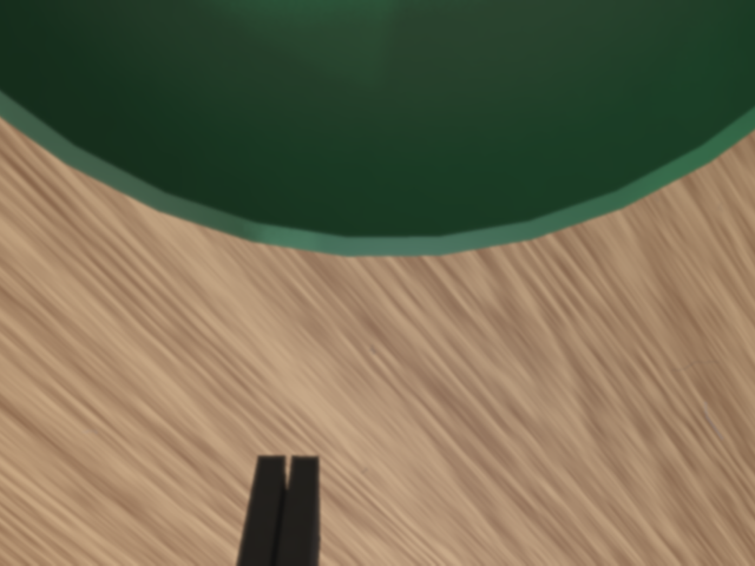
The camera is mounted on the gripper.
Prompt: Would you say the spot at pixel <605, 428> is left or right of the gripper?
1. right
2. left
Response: 1.

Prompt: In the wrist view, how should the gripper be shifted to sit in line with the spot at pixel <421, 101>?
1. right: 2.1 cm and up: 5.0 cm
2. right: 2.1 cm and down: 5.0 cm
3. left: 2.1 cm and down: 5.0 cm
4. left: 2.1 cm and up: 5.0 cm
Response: 1.

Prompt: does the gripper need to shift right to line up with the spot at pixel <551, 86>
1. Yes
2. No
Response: 1.

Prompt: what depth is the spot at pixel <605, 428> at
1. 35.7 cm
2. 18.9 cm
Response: 2.

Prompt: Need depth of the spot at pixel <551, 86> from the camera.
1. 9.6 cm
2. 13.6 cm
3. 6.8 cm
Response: 2.

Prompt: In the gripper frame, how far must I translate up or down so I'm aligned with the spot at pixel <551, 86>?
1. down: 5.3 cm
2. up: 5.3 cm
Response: 2.

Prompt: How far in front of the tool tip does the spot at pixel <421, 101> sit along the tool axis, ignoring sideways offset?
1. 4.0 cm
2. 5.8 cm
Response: 1.

